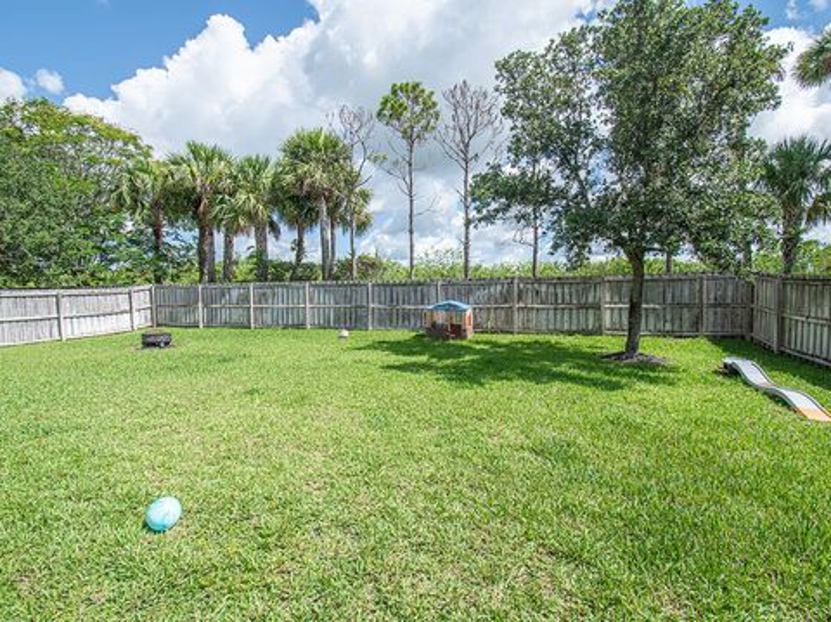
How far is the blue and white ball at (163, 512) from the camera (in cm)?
267.8
